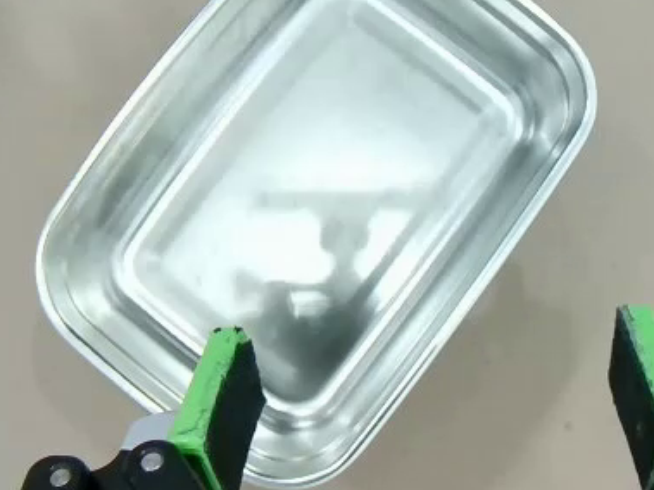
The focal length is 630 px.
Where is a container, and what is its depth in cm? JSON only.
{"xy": [337, 156], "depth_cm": 25.0}
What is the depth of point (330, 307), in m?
0.245
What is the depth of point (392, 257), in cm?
25.0
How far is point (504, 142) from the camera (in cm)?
26.0
